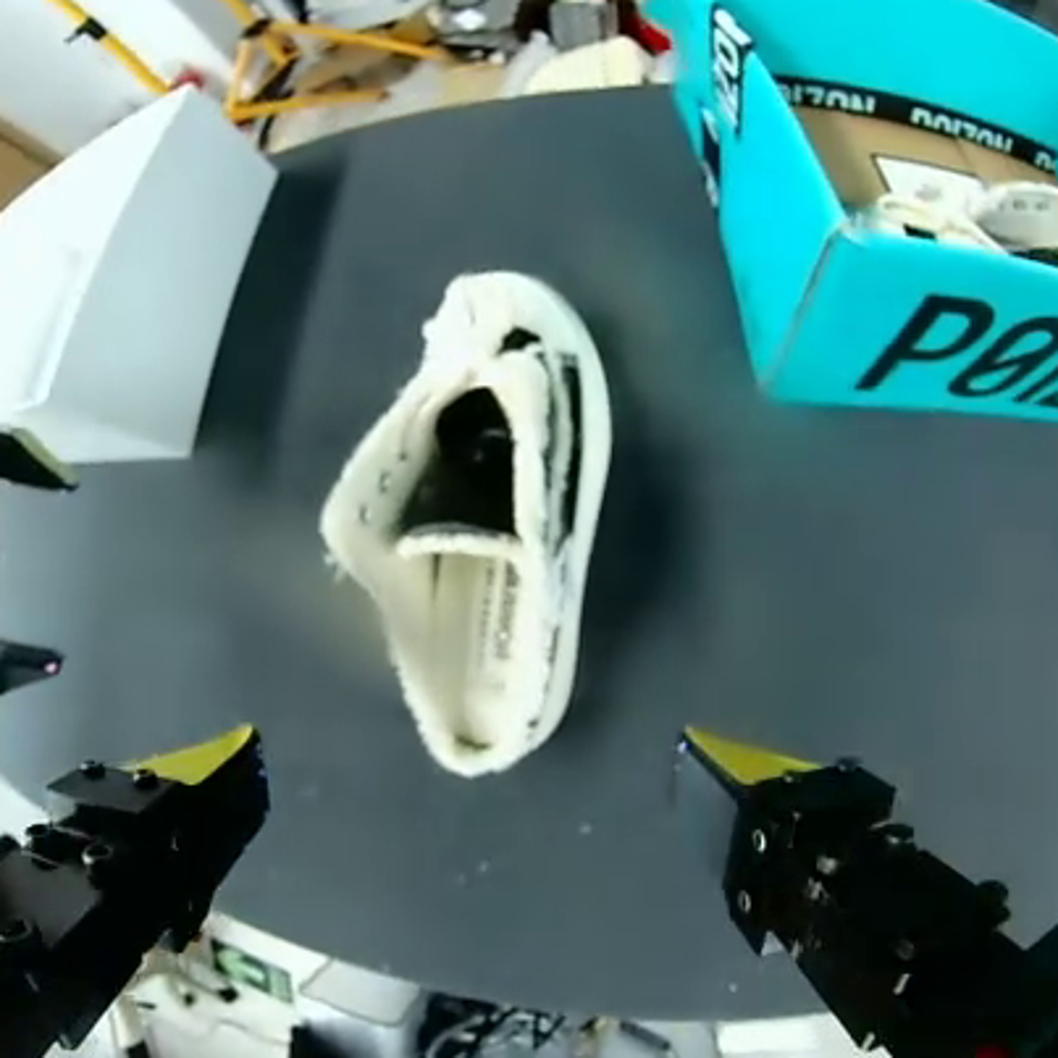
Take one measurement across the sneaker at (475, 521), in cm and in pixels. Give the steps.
Real span ~ 12.6 cm
Opposite edges: (325, 497), (592, 541)
Apparent span = sqrt((592 - 325)**2 + (541 - 497)**2) = 271 px
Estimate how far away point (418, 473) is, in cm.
25.1
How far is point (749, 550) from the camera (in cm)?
26.8
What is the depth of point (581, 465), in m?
0.262
